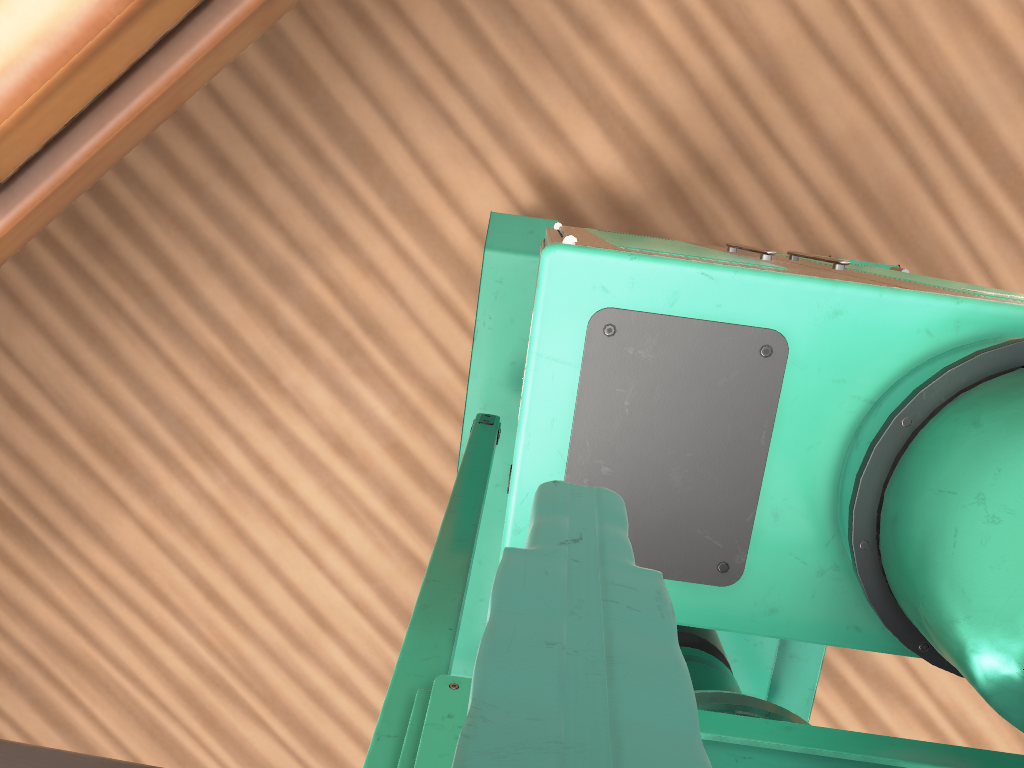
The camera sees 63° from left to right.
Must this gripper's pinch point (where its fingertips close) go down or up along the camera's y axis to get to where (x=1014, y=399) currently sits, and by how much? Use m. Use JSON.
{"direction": "up", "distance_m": 0.029}

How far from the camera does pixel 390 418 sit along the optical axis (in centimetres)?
126.0

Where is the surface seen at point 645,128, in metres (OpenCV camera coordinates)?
(0.186, -0.356, 1.152)

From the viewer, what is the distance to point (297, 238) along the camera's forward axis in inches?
47.44

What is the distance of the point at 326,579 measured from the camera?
4.343ft

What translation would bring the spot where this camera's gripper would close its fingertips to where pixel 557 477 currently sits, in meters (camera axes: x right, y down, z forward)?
(0.010, 0.015, 0.250)

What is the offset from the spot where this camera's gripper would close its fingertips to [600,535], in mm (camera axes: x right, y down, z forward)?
(3, -5, -35)

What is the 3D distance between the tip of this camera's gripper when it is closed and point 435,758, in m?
0.21

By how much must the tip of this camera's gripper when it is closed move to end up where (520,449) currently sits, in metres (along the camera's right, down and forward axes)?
(-0.011, 0.000, 0.248)

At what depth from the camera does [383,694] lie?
4.482ft

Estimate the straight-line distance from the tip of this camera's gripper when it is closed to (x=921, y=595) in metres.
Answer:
0.24

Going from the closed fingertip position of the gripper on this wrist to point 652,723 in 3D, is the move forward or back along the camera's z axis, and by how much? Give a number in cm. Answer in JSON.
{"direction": "back", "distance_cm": 9.6}

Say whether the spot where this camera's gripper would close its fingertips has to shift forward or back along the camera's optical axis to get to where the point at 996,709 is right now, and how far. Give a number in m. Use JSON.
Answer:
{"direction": "forward", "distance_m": 0.137}

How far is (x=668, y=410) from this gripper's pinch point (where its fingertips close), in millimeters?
249

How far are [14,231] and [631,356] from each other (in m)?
0.30

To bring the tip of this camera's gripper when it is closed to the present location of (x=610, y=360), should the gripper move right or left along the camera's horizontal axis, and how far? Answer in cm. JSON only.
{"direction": "right", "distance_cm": 3.7}

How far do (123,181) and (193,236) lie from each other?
12.4cm

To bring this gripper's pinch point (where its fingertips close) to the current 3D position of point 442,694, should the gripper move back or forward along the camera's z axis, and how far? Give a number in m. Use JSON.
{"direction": "forward", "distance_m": 0.203}

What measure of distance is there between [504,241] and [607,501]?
0.90 metres

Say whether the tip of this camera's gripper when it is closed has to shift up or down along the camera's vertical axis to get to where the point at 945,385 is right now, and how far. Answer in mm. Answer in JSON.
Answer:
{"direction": "up", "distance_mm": 35}
